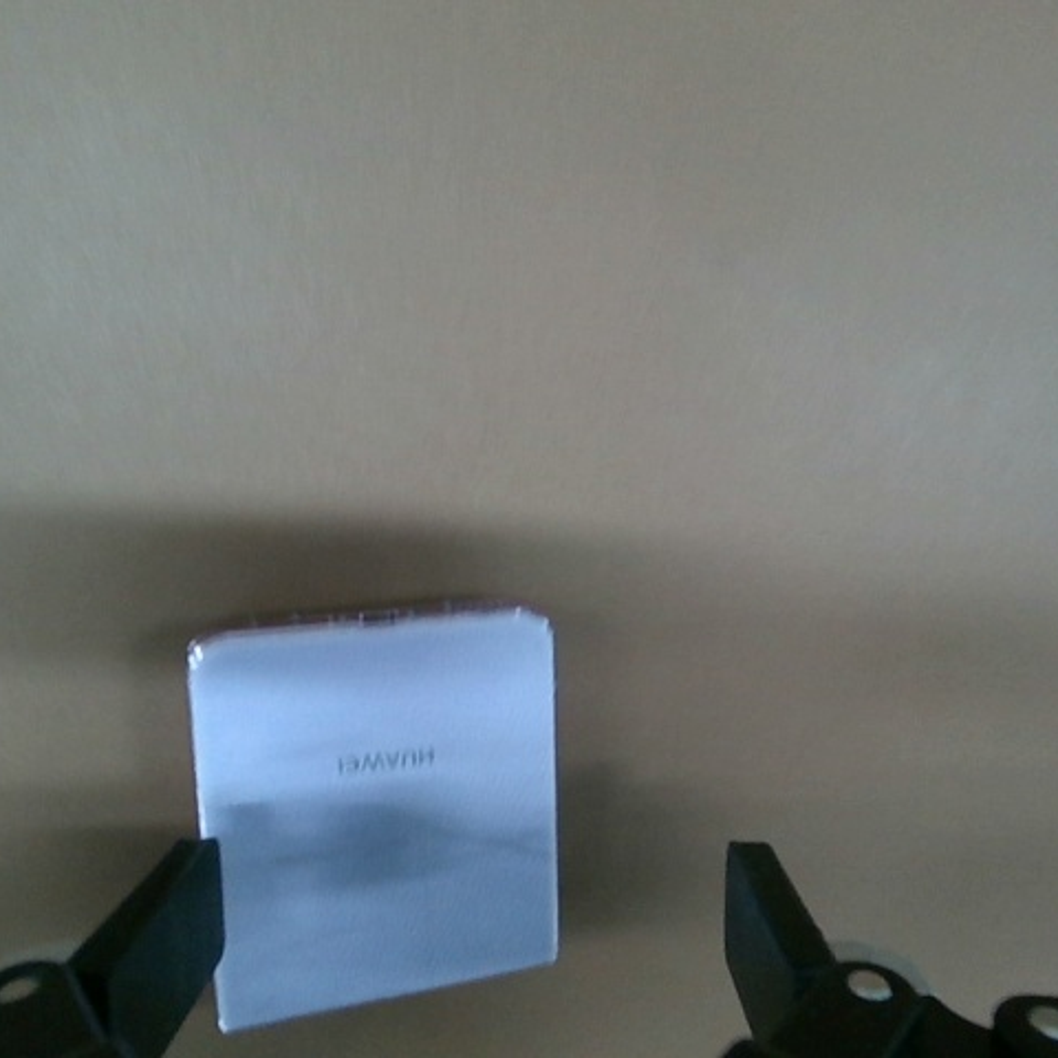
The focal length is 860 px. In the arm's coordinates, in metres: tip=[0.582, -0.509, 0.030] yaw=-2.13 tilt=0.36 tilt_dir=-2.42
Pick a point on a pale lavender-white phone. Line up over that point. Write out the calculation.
Pale lavender-white phone: at (373, 818)
Going straight down, the gripper lands at: (465, 843)
Error right in the picture ≈ -0.018 m
Error up in the picture ≈ 0.008 m
Picture right, in the arm's axes = (cos(yaw), sin(yaw)) = (cos(-2.13), sin(-2.13)) = (-0.531, -0.848)
Picture up, in the arm's axes = (-sin(yaw), cos(yaw)) = (0.848, -0.531)
Move = error right × picture right + error up × picture up = -0.018 × (-0.531, -0.848) + 0.008 × (0.848, -0.531) = (0.016, 0.011) m
Target = tip + move = (0.582, -0.509) + (0.016, 0.011) = (0.598, -0.498) m
Distance to move = √(0.016² + 0.011²) = 0.019 m
Lined up to begin with (within 0.02 m)? 0.019 < 0.02, so yes
